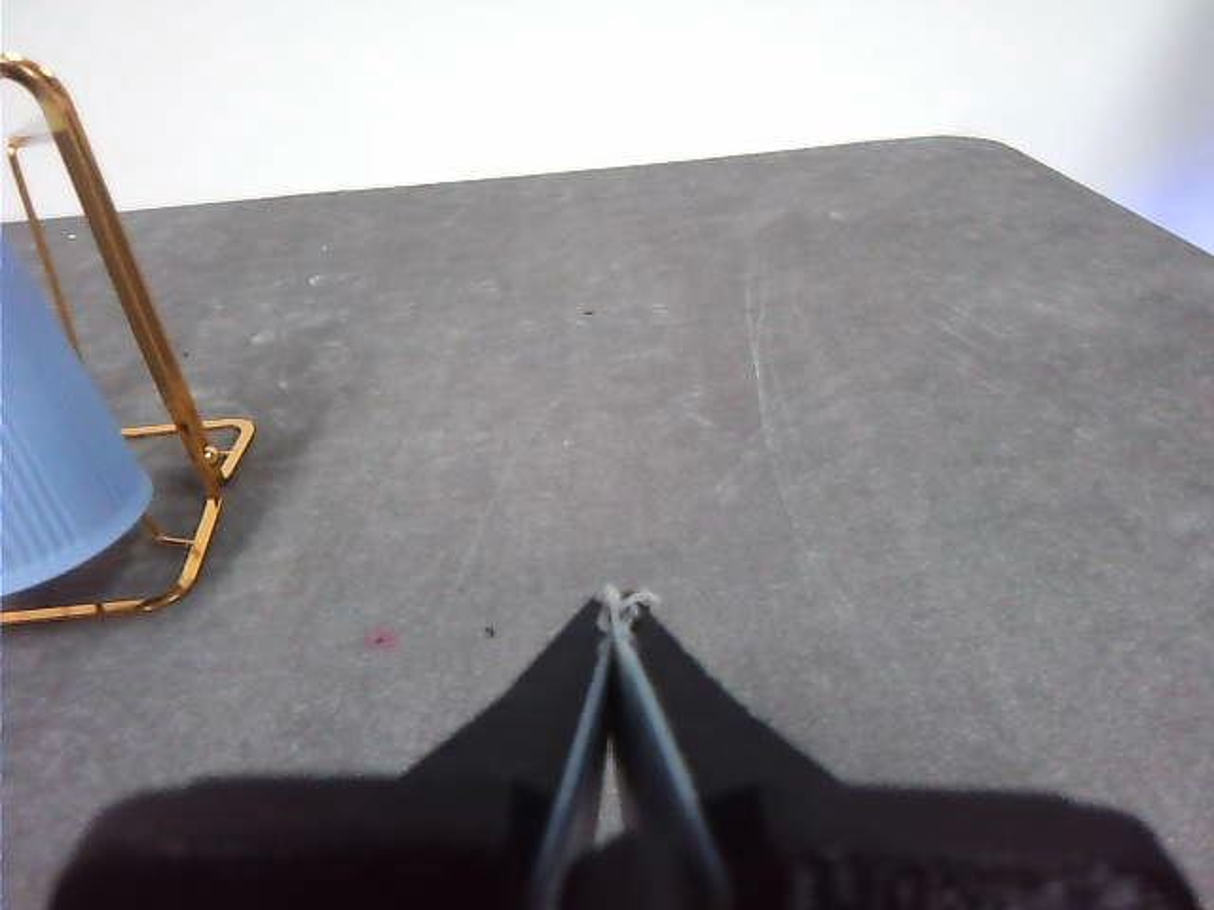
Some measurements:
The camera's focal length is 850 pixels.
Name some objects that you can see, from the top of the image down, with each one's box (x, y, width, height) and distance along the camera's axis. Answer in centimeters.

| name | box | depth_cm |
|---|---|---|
| gold metal stand | [0, 55, 254, 571] | 35.1 |
| light blue cup | [0, 239, 152, 354] | 26.2 |

